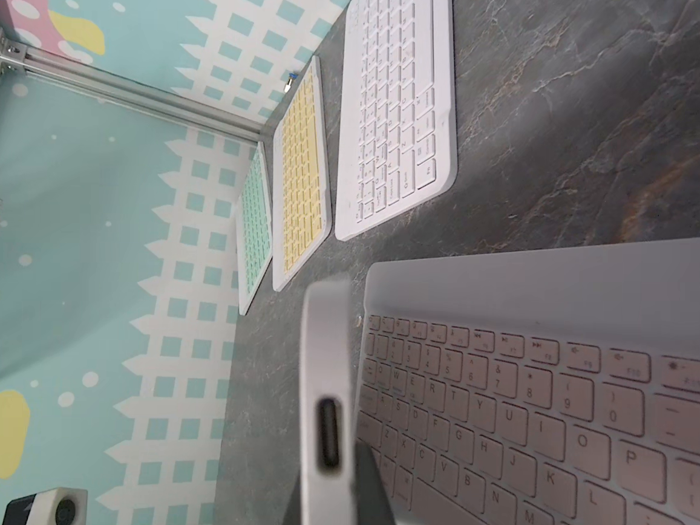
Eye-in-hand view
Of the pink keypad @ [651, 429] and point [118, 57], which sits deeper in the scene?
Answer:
Point [118, 57] is further.
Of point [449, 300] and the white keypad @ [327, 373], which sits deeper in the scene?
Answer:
Point [449, 300] is further.
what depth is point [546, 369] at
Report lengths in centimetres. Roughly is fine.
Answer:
I'd estimate 18 cm.
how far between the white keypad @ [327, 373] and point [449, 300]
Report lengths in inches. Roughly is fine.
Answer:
Around 7 in.
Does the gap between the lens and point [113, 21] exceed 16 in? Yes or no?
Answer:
yes
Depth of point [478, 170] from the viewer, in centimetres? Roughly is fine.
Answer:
Maybe 24 cm.
